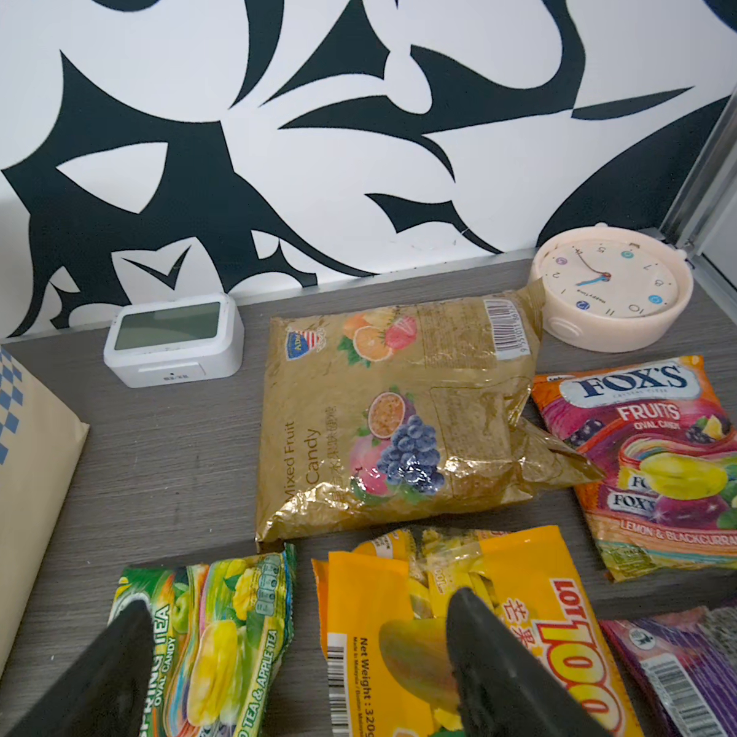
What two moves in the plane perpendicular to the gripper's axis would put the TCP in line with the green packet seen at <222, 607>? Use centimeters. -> It's 5.9 centimeters left and 16.9 centimeters down.
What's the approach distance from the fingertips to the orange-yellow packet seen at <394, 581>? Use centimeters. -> 11.0 centimeters in the pointing direction.
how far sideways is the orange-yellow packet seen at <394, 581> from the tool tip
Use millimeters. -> Something like 52 millimeters right.
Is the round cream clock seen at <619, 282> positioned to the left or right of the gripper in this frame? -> I'd say right.
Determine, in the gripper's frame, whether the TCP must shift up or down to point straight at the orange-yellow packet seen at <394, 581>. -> Move down.
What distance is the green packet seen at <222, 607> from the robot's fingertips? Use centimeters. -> Approximately 21.5 centimeters.
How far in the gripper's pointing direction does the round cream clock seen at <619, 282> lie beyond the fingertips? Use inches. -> Around 12.2 inches to go.
